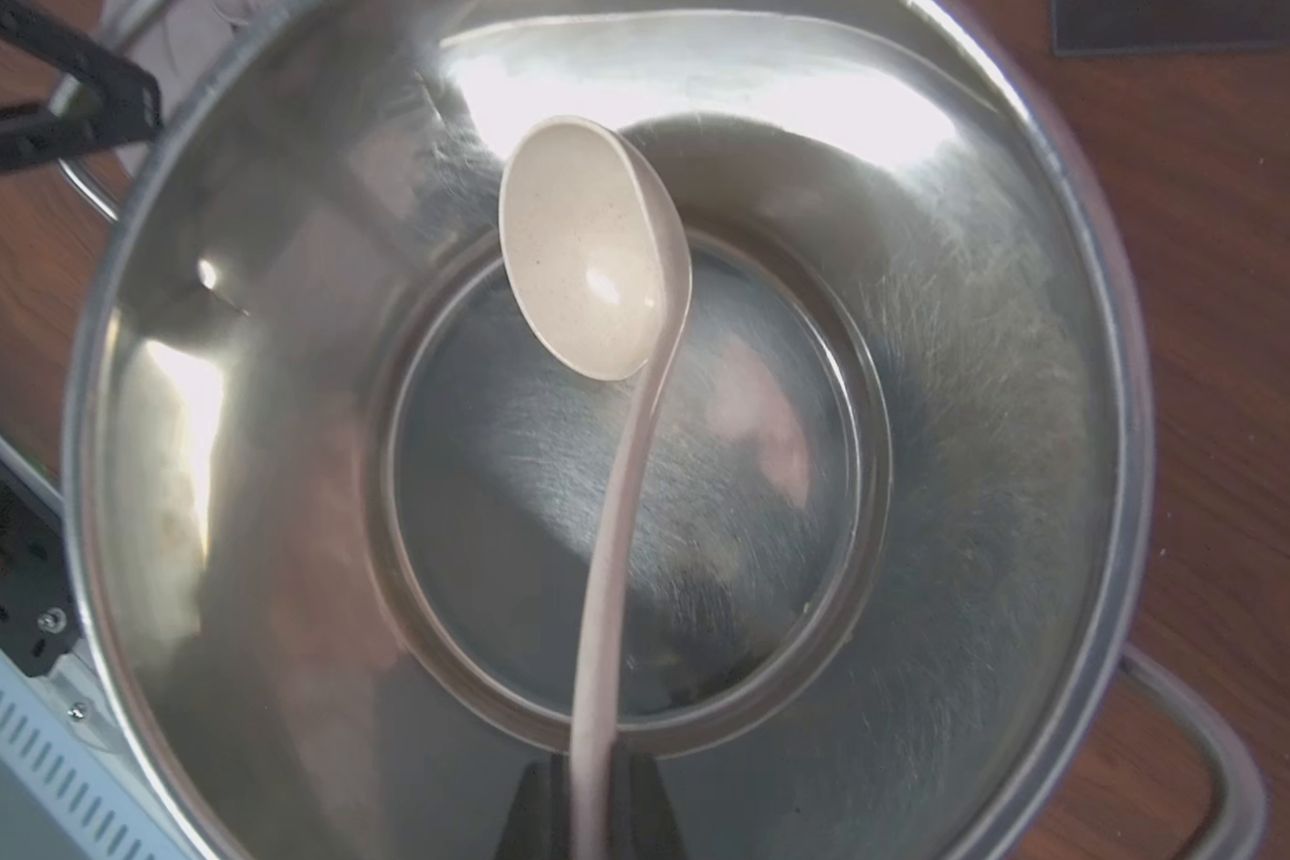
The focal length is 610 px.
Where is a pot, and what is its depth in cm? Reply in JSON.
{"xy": [336, 447], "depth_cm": 28.5}
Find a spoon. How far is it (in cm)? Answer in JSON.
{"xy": [598, 261], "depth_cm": 19.5}
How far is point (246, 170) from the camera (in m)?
0.200
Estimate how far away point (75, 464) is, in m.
0.168
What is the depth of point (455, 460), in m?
0.310
